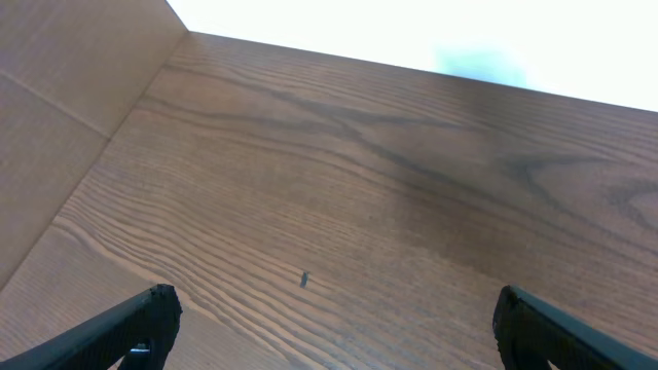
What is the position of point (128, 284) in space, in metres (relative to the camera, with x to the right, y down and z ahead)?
(-0.232, 0.112, 0.377)

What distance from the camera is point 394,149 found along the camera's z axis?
14.65 inches

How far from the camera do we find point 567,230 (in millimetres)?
300

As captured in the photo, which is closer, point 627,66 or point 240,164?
point 627,66

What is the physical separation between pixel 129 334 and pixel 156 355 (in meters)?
0.014

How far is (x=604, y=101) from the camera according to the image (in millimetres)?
340

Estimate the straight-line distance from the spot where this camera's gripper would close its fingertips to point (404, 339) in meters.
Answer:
0.232

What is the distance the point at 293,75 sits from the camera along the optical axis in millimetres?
451

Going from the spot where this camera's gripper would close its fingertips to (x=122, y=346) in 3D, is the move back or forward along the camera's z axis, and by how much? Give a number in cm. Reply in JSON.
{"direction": "back", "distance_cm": 1.9}

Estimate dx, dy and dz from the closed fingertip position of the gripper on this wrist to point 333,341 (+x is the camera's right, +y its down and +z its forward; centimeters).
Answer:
(0.3, 10.9, 21.0)

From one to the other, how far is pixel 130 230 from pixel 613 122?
21.55 inches

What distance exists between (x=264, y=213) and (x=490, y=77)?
0.976 feet

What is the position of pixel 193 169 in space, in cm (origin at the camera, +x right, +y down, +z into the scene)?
(-17.5, -2.1, 42.4)

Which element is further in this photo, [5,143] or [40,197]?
[40,197]

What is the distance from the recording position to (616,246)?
286 millimetres

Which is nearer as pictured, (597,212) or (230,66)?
(597,212)

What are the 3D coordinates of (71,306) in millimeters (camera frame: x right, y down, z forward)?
(-301, 140, 382)

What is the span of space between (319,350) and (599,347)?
27.9 centimetres

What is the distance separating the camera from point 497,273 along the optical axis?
11.74 inches

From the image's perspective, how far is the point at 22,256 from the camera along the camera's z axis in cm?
42.4

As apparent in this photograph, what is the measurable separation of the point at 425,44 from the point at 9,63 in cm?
45.3

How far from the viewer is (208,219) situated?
388 mm

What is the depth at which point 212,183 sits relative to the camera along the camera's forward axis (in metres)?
0.409

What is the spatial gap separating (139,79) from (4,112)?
167 millimetres

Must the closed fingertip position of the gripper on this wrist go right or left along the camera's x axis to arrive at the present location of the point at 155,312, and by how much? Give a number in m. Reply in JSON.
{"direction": "left", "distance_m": 0.046}

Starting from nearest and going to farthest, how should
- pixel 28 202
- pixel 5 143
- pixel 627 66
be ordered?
1. pixel 627 66
2. pixel 5 143
3. pixel 28 202

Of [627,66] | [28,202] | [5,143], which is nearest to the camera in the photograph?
[627,66]
